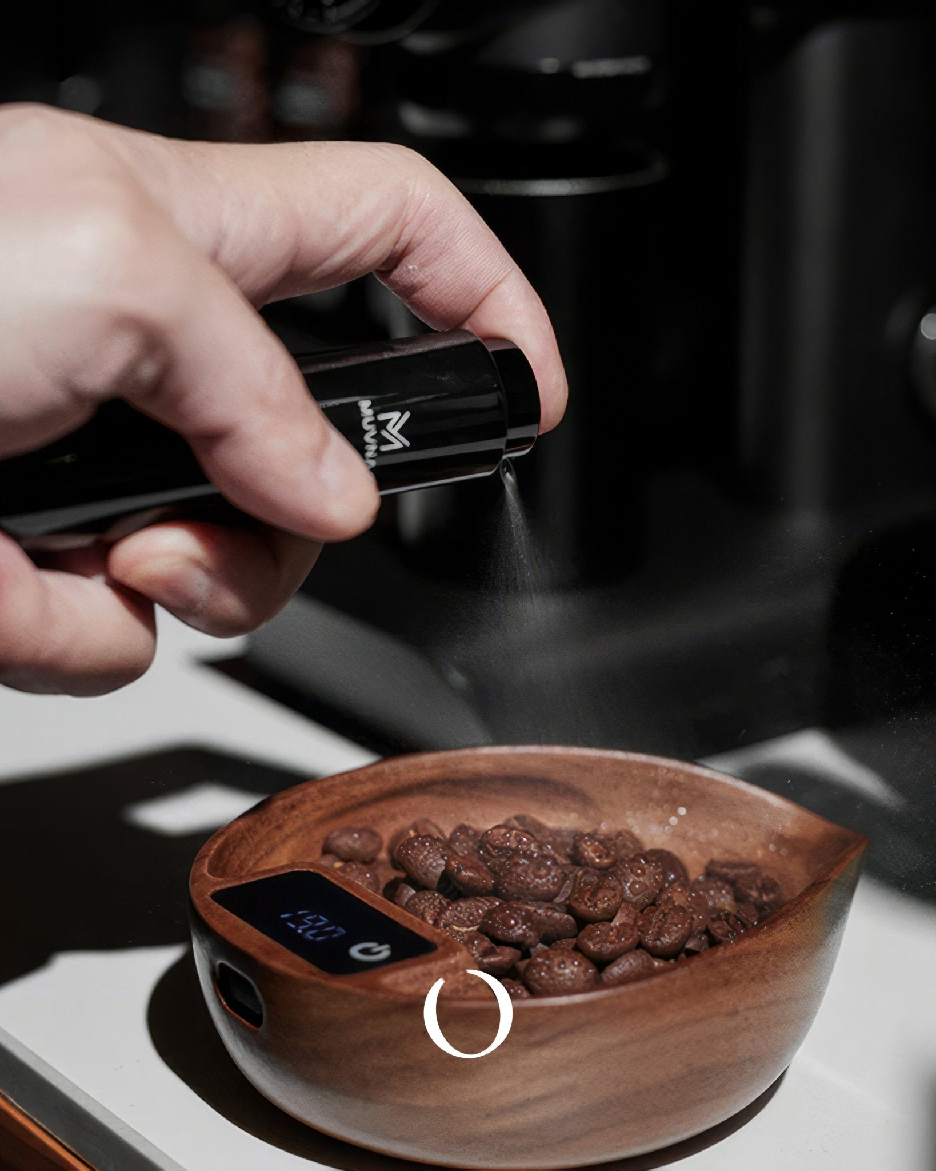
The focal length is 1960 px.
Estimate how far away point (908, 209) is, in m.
0.403
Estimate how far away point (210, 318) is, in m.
0.305
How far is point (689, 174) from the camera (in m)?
0.439
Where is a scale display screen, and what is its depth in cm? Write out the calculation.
Position in the image: (322, 921)
Edge pixels: (216, 891), (425, 955)
Apparent size = √((425 − 216)² + (955 − 891)²) = 219 px
Actual size ≈ 3.7 cm
Depth = focal length × actual size / apparent size = 1960 × 3.7 / 219 = 33.1 cm
